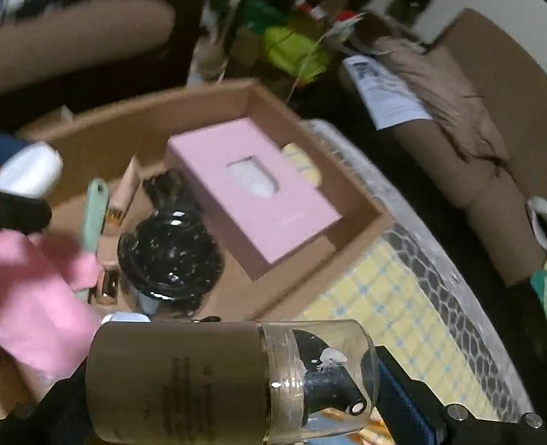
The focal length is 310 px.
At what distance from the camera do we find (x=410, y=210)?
0.508 m

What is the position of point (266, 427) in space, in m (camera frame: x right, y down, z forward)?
(-0.001, 0.061, 0.079)

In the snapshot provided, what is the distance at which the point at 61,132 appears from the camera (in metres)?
0.212

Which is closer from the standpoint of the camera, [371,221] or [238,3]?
[371,221]

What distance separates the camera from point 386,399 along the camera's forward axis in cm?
8.5

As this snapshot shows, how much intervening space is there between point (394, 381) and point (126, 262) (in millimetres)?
193

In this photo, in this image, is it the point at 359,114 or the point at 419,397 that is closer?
the point at 419,397

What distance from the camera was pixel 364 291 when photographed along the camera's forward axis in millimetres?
352

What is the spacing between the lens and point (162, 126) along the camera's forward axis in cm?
29.6

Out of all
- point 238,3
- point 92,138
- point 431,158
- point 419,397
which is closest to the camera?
point 419,397

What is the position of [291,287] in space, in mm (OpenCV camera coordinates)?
(19, 66, 308)

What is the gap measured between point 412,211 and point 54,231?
0.531 metres

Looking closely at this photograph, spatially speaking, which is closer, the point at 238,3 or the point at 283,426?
the point at 283,426

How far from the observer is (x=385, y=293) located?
36.4cm

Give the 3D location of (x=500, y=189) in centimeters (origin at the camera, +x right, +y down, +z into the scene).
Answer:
(81.6, -14.3, 88.4)

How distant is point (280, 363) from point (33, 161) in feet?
0.493

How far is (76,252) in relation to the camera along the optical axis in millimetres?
212

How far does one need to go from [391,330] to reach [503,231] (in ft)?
2.313

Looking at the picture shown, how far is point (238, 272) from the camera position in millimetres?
301

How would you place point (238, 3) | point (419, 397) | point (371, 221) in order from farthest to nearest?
1. point (238, 3)
2. point (371, 221)
3. point (419, 397)

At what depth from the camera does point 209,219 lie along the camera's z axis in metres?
0.306

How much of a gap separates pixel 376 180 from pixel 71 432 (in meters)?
0.530

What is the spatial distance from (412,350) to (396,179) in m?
0.726
